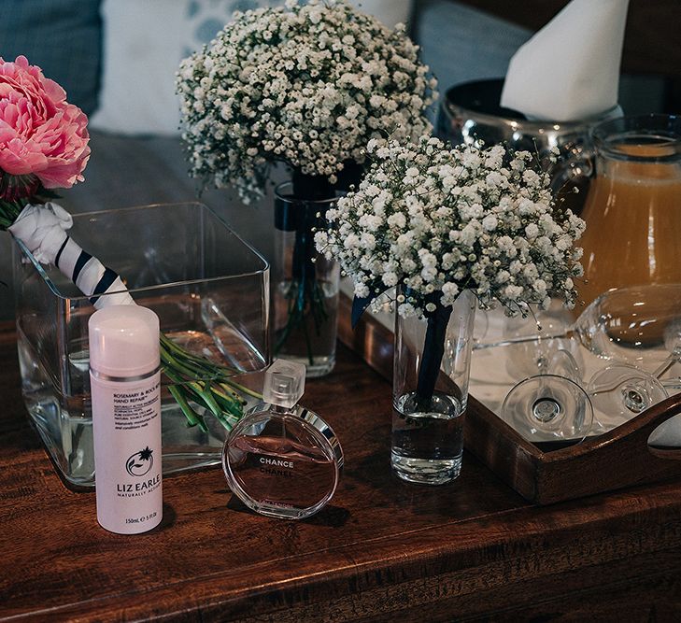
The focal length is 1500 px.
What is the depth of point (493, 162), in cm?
109.0
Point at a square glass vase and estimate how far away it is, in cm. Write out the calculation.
Location: (184, 306)
Opposite edges: (30, 418), (243, 242)
Span in pixels = sqrt((243 - 30)^2 + (418 - 242)^2) = 276 px
True span: about 22.9 cm
Distance = focal length * true span / span in pixels = 1500 * 22.9 / 276 = 124.5 cm
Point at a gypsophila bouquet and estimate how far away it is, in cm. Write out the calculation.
Location: (454, 229)
Opposite edges: (327, 216), (574, 242)
Span in pixels = sqrt((574 - 327)^2 + (242 - 216)^2) = 248 px
True span: about 17.8 cm
Distance = focal length * true span / span in pixels = 1500 * 17.8 / 248 = 107.7 cm
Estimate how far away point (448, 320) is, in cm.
113.3
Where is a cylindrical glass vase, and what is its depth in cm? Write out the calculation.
Location: (432, 391)
Opposite edges: (420, 481), (437, 296)
Span in pixels = sqrt((437 - 420)^2 + (481 - 296)^2) = 186 px
True span: about 14.4 cm
Distance = focal length * true span / span in pixels = 1500 * 14.4 / 186 = 116.1 cm
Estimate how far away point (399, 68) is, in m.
1.314
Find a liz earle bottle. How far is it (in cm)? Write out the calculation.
Location: (126, 417)
Opposite edges: (122, 306), (130, 532)
Span in pixels = sqrt((130 - 122)^2 + (532 - 306)^2) = 226 px
True span: about 16.2 cm
Distance = focal length * true span / span in pixels = 1500 * 16.2 / 226 = 107.5 cm
